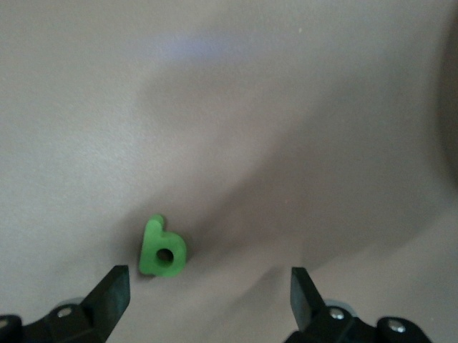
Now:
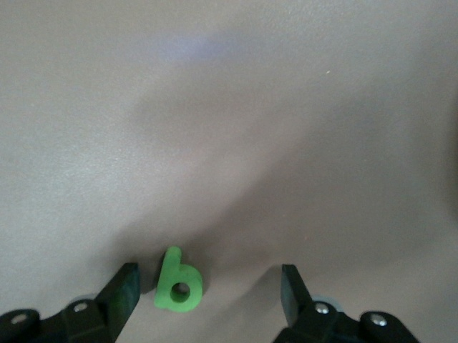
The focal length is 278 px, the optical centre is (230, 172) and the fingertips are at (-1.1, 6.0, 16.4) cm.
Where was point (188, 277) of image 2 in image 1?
[170, 243]
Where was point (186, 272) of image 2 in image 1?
[168, 239]
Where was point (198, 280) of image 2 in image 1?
[181, 246]
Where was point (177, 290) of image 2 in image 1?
[160, 255]
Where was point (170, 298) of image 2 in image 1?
[155, 263]
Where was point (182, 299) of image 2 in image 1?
[166, 264]
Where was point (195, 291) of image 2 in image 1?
[178, 257]
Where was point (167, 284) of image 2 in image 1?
[151, 250]
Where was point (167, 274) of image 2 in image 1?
[150, 241]
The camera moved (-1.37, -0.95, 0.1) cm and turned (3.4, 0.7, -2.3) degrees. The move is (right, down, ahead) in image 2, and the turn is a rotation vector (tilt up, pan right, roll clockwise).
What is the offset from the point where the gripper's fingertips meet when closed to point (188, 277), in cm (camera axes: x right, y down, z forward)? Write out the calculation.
In image 1: (170, 243)
Lens distortion: small
Corrected for the turn = (170, 243) rotated by (-3.4, -0.7, 2.3) degrees = (162, 258)
Disparity in x = 162 - 188 = -26 px
Pixels from centre = 162 - 230 = -68 px
Depth = (focal length × move right - pixels from centre × move ahead) / disparity = (278 × (-1.37) - (-68) × 0.1) / (-26) = (-380.86 - (-6.8)) / (-26) = -374.06 / (-26) = 14.4 cm
Right of the camera = (x - centre x) × depth / focal length = (188 - 230) × 14.4 / 278 = -2.2 cm
Down from the camera = (y - centre y) × depth / focal length = (277 - 172) × 14.4 / 278 = 5.4 cm
Offset = (right, down, depth) - fingertips = (-2.2, 5.4, 14.4) - (-1.1, 6.0, 16.4) = (-1.1, -0.6, -2.0) cm
If I closed now, would that point be between the fingertips? yes
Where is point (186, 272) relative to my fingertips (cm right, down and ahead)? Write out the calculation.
In image 1: (168, 239)
Lens distortion: small
Corrected for the turn = (168, 239) rotated by (-3.4, -0.7, 2.3) degrees = (160, 254)
Disparity in x = 160 - 186 = -26 px
Pixels from centre = 160 - 230 = -70 px
Depth = (focal length × move right - pixels from centre × move ahead) / disparity = (278 × (-1.37) - (-70) × 0.1) / (-26) = (-380.86 - (-7)) / (-26) = -373.86 / (-26) = 14.4 cm
Right of the camera = (x - centre x) × depth / focal length = (186 - 230) × 14.4 / 278 = -2.3 cm
Down from the camera = (y - centre y) × depth / focal length = (272 - 172) × 14.4 / 278 = 5.2 cm
Offset = (right, down, depth) - fingertips = (-2.3, 5.2, 14.4) - (-1.1, 6.0, 16.4) = (-1.2, -0.8, -2.0) cm
If I closed now, would that point be between the fingertips? yes
